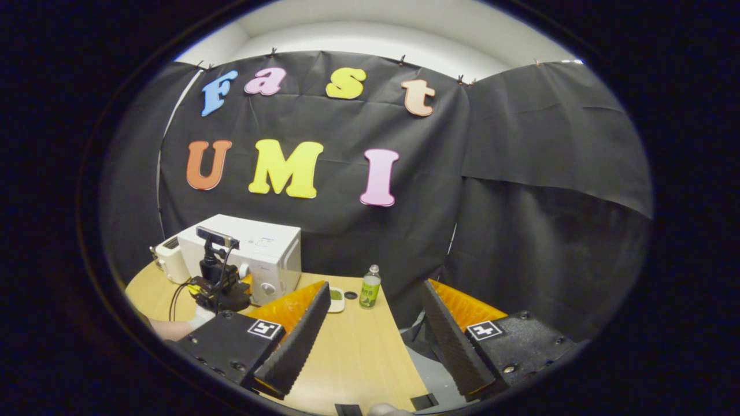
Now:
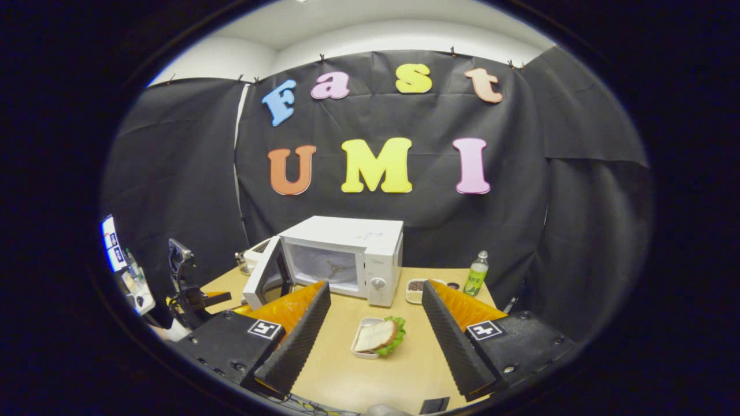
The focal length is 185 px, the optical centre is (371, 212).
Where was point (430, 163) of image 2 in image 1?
[338, 171]
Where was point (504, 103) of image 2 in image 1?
[432, 118]
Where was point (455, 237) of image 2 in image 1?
[354, 246]
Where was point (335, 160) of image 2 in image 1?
[246, 159]
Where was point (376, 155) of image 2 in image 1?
[286, 157]
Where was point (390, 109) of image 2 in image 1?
[312, 112]
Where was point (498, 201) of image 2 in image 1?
[403, 214]
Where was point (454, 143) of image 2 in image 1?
[366, 153]
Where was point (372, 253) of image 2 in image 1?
[258, 259]
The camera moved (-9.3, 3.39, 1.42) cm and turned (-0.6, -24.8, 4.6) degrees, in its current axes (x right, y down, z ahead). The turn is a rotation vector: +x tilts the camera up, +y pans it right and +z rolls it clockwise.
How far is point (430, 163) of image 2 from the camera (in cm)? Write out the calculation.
Match in image 1: (338, 171)
Lens distortion: too large to triangulate
Depth ≈ 83.8 cm
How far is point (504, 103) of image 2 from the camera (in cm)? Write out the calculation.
Match in image 1: (432, 118)
Lens distortion: too large to triangulate
Depth ≈ 62.6 cm
